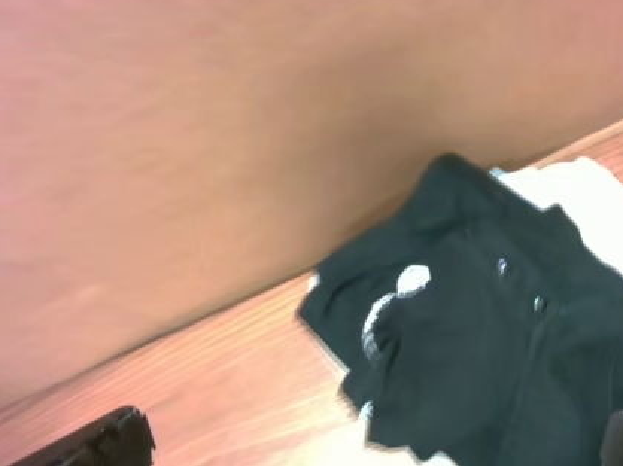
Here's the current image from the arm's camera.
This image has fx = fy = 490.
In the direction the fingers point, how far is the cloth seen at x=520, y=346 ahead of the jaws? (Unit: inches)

roughly 7.8 in

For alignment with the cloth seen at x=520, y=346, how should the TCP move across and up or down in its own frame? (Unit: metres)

right: 0.096 m, down: 0.118 m

